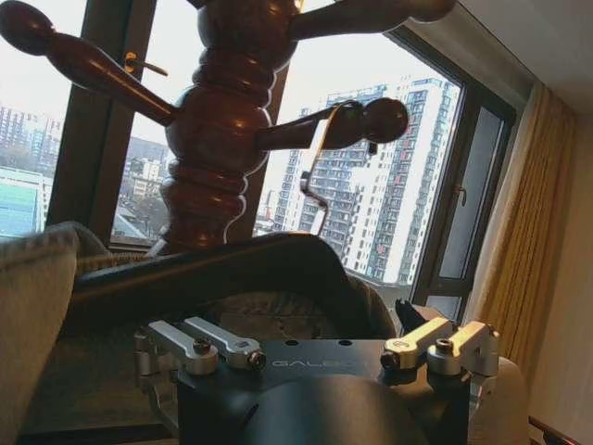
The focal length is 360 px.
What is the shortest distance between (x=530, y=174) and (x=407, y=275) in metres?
0.907

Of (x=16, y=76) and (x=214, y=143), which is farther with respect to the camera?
(x=16, y=76)

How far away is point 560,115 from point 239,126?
8.248 ft

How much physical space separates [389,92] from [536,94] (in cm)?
91.7

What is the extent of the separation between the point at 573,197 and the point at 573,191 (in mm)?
35

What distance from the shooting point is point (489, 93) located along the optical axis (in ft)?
7.033

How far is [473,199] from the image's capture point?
2.266 m

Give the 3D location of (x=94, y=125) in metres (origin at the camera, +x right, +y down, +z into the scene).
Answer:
(-0.639, -0.334, 1.180)

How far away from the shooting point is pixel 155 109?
0.275m

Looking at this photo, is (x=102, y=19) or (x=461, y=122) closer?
(x=102, y=19)

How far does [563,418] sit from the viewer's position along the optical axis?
2034mm

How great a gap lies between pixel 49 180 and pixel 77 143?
0.148 m

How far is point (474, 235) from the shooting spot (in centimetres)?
230.8

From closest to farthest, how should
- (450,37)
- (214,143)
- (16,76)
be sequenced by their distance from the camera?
1. (214,143)
2. (16,76)
3. (450,37)

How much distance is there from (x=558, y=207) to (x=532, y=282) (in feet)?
1.578

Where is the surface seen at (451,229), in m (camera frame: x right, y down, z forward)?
(0.988, 0.013, 2.214)

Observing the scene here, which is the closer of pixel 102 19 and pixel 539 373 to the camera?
pixel 102 19

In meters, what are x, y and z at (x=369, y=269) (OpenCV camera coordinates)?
(0.436, 0.233, 2.009)

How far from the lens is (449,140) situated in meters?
2.087

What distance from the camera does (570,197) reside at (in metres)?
2.204

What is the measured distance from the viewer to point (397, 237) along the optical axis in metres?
2.053

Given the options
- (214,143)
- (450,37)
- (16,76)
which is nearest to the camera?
(214,143)

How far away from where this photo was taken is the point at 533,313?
2161 millimetres
